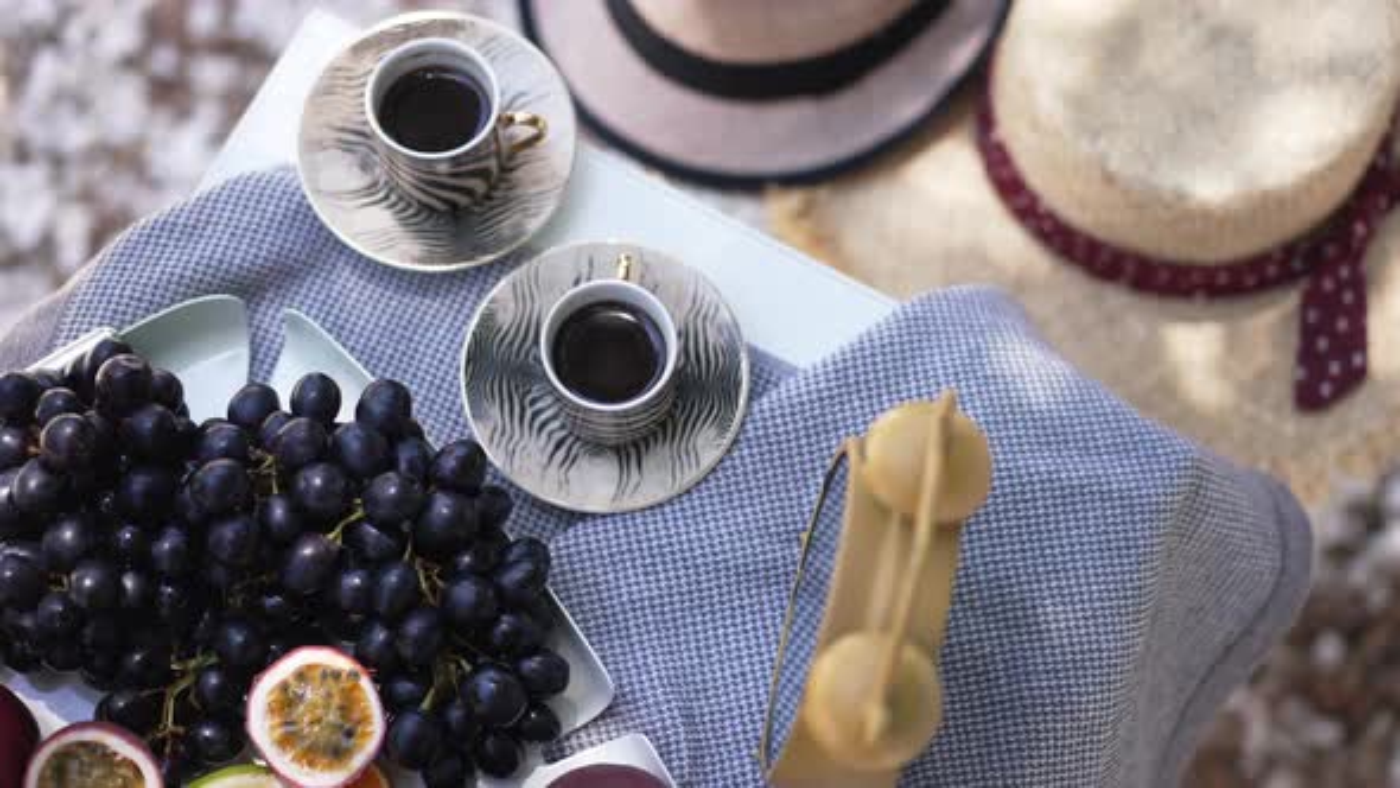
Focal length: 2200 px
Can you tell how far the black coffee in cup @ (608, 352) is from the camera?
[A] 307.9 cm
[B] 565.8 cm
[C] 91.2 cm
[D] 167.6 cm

C

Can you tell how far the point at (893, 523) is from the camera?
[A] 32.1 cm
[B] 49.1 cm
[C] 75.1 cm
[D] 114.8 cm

C

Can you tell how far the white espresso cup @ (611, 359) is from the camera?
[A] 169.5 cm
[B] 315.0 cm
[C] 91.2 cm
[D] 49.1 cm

C

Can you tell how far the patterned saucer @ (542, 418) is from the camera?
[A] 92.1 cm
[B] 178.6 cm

A

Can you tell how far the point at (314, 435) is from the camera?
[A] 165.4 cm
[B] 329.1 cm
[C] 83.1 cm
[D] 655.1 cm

C

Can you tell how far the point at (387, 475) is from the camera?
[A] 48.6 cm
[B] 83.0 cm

B

